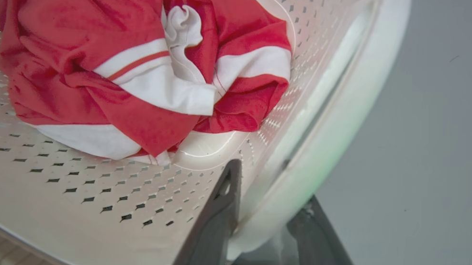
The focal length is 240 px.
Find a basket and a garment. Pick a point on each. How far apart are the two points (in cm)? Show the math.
Basket: at (77, 218), depth ≈ 13.5 cm
Garment: at (94, 62), depth ≈ 17.5 cm
Offset in the image plane ≈ 10.8 cm
Depth offset = 17.5 - 13.5 = 4.0 cm
Distance = √(offset in the image plane² + depth offset²) = √(10.8² + 4.0²) = 11.5 cm
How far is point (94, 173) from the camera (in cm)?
18.4
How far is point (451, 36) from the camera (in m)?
0.25
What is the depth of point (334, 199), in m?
0.27
